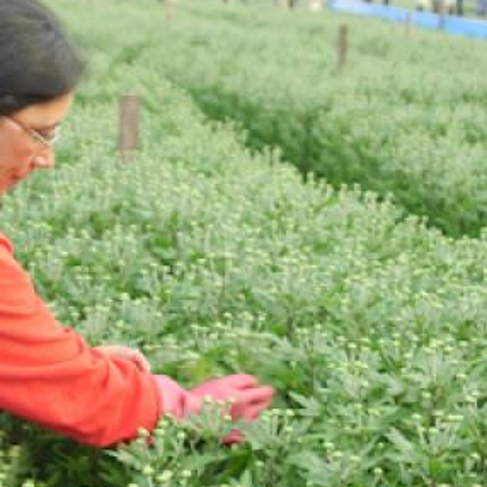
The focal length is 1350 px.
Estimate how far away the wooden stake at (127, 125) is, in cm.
689.8
